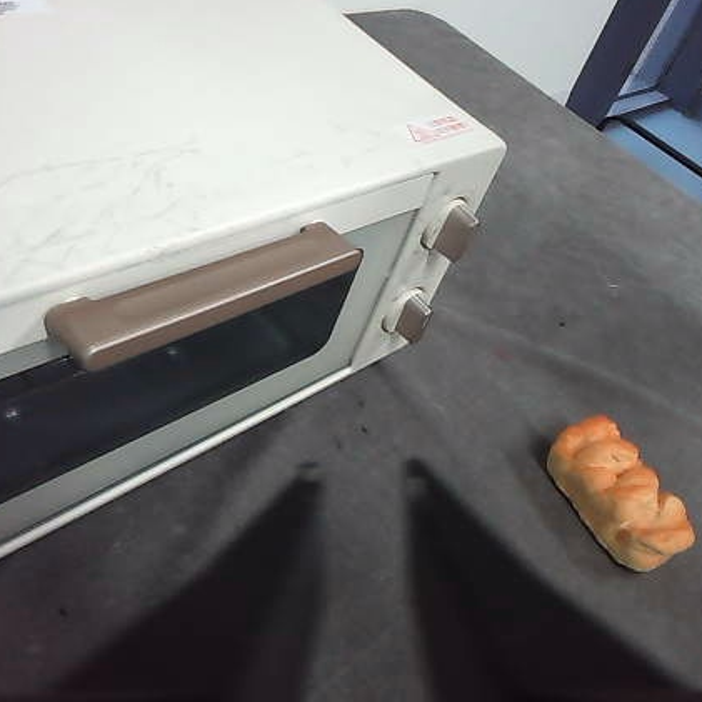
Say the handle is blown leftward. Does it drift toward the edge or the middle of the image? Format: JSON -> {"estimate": "the edge"}
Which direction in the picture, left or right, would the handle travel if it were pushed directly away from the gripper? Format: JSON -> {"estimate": "left"}
